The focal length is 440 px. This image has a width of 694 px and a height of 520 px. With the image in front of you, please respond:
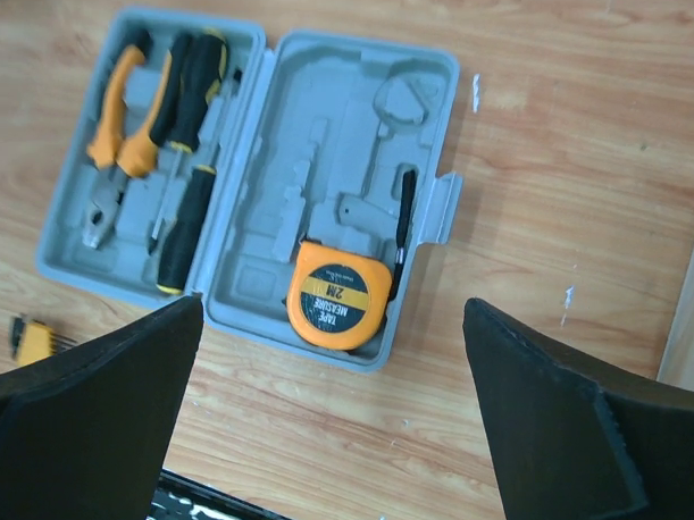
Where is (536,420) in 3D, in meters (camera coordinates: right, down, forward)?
(0.040, 0.034, 0.094)

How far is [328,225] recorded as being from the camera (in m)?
0.277

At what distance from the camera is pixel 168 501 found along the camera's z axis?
288 mm

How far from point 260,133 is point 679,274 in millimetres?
270

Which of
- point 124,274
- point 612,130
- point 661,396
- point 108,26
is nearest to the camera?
point 661,396

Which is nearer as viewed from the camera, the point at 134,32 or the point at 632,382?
the point at 632,382

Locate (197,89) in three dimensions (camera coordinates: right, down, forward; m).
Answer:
(-0.100, -0.114, 0.292)

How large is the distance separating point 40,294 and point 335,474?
246mm

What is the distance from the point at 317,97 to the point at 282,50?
37mm

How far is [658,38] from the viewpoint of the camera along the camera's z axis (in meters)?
0.273

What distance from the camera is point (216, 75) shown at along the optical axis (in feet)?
0.972

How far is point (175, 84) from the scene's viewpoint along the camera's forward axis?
0.297 m

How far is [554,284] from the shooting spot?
0.872 ft

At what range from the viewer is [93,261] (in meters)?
0.308

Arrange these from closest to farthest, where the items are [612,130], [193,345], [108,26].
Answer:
[193,345] → [612,130] → [108,26]

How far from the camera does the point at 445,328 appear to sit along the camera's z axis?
10.74 inches

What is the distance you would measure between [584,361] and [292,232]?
0.208m

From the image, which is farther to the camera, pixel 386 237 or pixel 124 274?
pixel 124 274

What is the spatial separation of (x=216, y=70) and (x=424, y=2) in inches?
5.94

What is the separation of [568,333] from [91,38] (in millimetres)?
406

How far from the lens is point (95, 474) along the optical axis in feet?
0.295

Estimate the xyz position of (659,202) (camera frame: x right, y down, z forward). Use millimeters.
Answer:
(188, -35, 262)

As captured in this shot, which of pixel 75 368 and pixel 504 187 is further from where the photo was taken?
pixel 504 187
